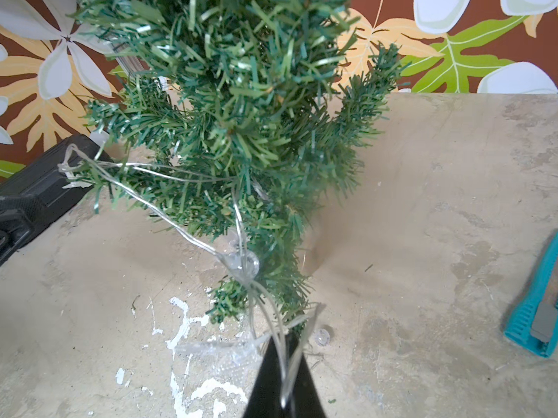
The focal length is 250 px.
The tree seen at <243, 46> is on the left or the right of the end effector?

Left.

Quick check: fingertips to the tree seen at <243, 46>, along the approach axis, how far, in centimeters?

Approx. 5.7 centimeters.

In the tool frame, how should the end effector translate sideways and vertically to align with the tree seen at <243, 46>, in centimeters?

Left 1.7 centimeters, then up 9.7 centimeters.

